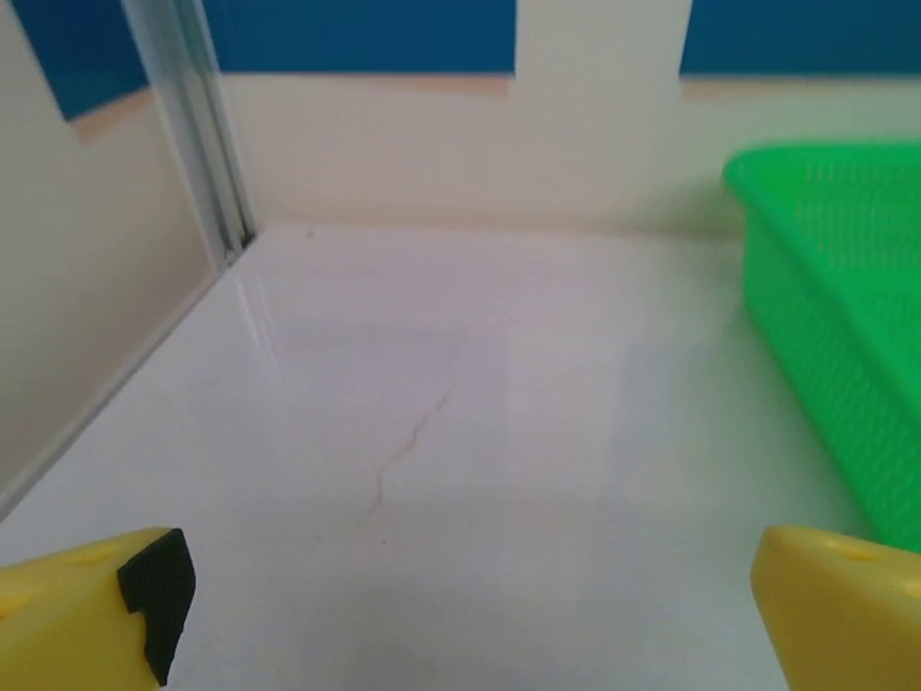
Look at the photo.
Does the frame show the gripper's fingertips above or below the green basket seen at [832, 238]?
Below
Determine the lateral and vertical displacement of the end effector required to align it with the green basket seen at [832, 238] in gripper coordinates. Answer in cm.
Right 26.3 cm; down 3.4 cm
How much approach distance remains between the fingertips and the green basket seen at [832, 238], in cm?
Approximately 33.0 cm
